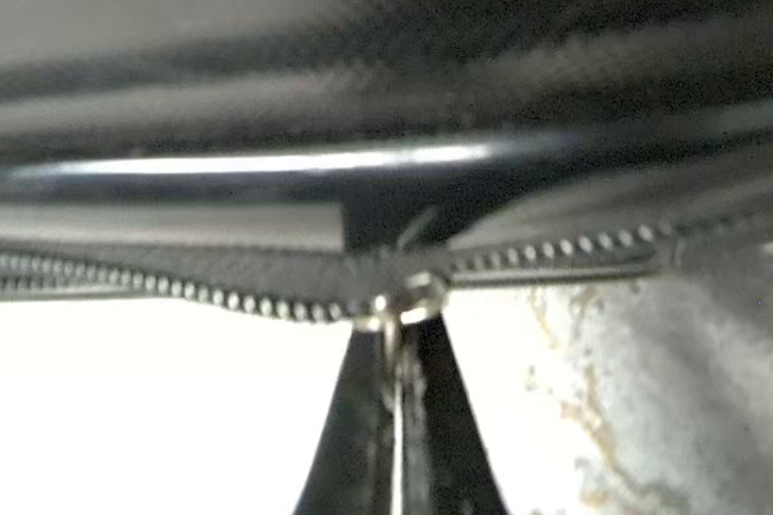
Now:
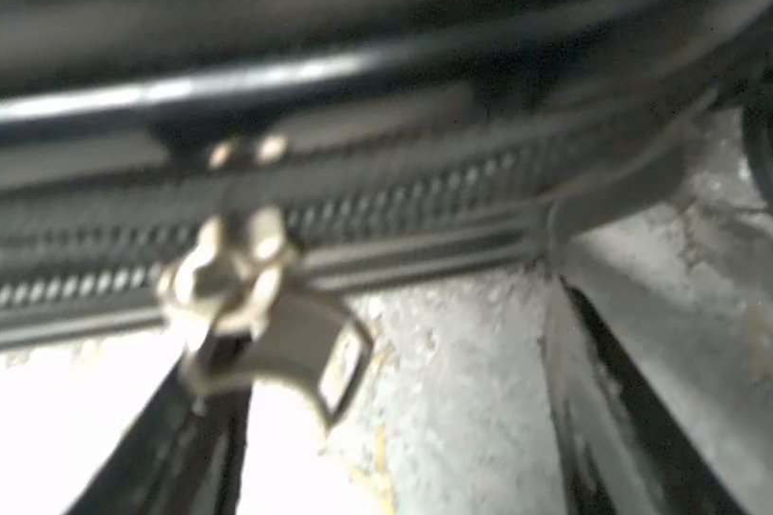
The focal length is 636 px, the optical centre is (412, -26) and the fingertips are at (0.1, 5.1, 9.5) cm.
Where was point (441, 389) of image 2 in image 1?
[651, 332]
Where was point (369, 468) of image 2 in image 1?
[580, 405]
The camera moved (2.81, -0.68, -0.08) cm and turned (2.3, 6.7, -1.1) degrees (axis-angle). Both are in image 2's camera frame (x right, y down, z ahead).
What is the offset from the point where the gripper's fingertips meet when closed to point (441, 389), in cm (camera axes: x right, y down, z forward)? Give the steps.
In image 1: (651, 332)
Lens distortion: small
With the camera's turn undone = (651, 332) rotated by (-2.3, -6.7, 1.1) degrees = (567, 357)
Parallax in x = 567 − 441 = 126 px
Pixels from centre = 567 − 412 = 155 px
Depth = (focal length × move right − pixels from centre × move ahead) ÷ parallax = (636 × 2.81 − 155 × (-0.08)) ÷ 126 = (1787.16 − (-12.4)) ÷ 126 = 1799.56 ÷ 126 = 14.3 cm
Right of the camera ≈ 0.7 cm
Down from the camera ≈ 8.7 cm
Offset = (right, down, depth) − fingertips = (0.7, 8.7, 14.3) − (0.1, 5.1, 9.5) = (0.6, 3.6, 4.8) cm
Is that point where the fingertips would close? no
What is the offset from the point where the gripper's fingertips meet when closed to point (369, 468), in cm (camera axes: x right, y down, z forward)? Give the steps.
In image 1: (580, 405)
Lens distortion: small
With the camera's turn undone = (580, 405) rotated by (-2.3, -6.7, 1.1) degrees = (498, 435)
Parallax in x = 498 − 369 = 129 px
Pixels from centre = 498 − 412 = 86 px
Depth = (focal length × move right − pixels from centre × move ahead) ÷ parallax = (636 × 2.81 − 86 × (-0.08)) ÷ 129 = (1787.16 − (-6.88)) ÷ 129 = 1794.04 ÷ 129 = 13.9 cm
Right of the camera ≈ -0.9 cm
Down from the camera ≈ 10.1 cm
Offset = (right, down, depth) − fingertips = (-0.9, 10.1, 13.9) − (0.1, 5.1, 9.5) = (-1.0, 5.0, 4.4) cm
Is that point where the fingertips would close? no
